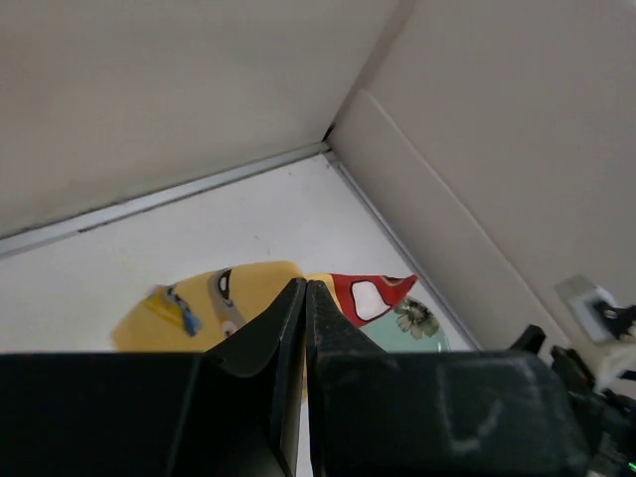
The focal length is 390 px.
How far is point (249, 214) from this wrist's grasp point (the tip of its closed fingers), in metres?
0.57

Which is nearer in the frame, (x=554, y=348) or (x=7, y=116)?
(x=554, y=348)

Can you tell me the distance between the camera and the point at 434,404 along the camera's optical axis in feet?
0.10

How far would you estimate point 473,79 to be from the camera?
2.141 feet

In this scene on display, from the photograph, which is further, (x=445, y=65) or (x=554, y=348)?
(x=445, y=65)

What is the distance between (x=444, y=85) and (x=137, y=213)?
0.57m

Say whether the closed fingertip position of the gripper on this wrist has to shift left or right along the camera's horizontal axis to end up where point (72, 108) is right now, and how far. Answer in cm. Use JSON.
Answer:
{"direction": "left", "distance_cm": 27.4}

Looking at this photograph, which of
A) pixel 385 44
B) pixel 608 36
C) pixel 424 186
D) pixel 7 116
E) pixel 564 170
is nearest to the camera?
pixel 7 116

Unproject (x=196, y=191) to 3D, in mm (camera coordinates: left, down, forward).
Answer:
(219, -93, 682)

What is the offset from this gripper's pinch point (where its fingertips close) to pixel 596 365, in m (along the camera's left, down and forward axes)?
(-0.204, 0.071, 0.127)

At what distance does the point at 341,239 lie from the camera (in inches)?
30.32

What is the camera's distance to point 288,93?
67.6cm

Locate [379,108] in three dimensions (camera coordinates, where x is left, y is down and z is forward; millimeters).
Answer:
(-121, -280, 802)

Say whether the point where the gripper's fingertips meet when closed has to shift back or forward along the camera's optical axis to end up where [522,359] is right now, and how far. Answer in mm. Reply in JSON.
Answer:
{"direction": "back", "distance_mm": 115}

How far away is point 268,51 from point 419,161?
1.219ft

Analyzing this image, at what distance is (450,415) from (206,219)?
66.0 cm

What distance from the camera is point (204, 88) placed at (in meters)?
0.54

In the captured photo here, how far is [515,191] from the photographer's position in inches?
26.48

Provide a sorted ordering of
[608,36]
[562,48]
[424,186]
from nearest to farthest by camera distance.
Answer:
[608,36] < [562,48] < [424,186]

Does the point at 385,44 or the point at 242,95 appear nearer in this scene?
the point at 242,95

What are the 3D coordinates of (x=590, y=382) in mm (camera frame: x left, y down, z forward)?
(-202, 103, 288)

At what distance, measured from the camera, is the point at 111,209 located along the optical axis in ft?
1.96

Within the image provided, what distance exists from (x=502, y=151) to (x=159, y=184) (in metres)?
0.59

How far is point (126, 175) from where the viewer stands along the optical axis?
582 millimetres

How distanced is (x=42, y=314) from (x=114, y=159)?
0.22m

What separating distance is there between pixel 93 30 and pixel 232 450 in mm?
459

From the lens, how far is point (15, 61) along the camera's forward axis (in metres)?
0.36
